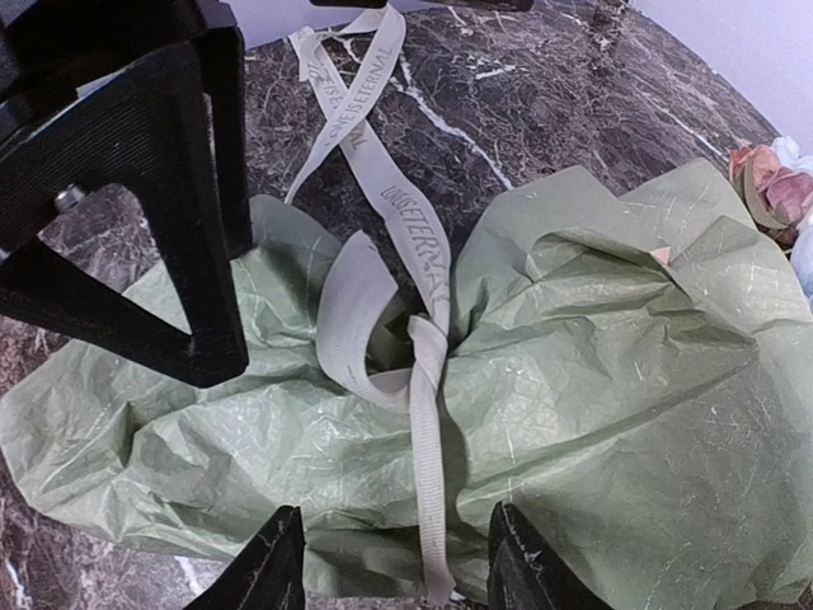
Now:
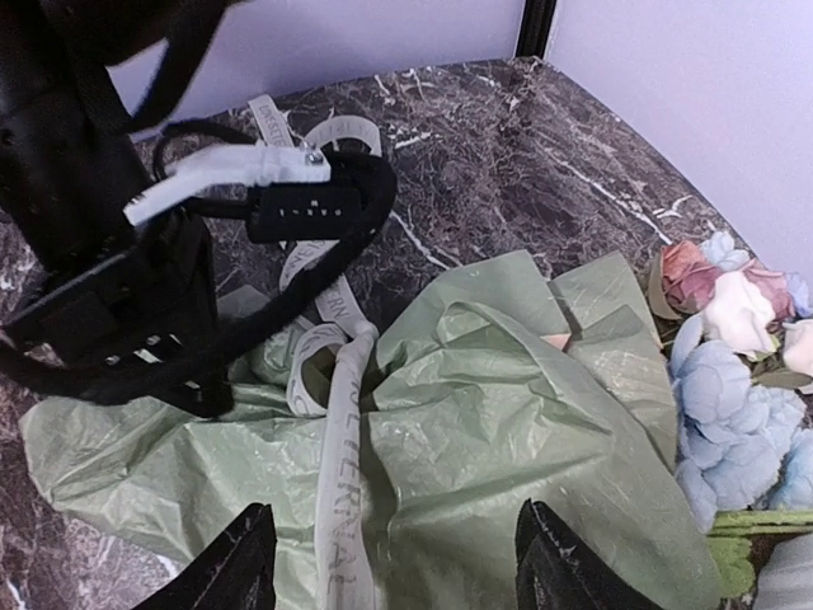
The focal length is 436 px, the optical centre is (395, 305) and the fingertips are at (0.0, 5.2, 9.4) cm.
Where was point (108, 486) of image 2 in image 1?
[100, 484]
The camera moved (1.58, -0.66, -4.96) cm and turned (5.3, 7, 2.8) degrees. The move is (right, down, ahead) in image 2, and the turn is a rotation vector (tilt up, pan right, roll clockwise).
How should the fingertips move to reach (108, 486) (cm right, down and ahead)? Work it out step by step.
Match in image 1: (100, 484)
Lens distortion: too large to triangulate
Depth: about 14.7 cm
Right of the camera: about -12.2 cm
Down from the camera: about 7.7 cm
From the fingertips = (right, down, depth) - fingertips = (-12.2, 7.7, 14.7) - (0.0, 5.2, 9.4) = (-12.2, 2.5, 5.3) cm
Between the fingers? no
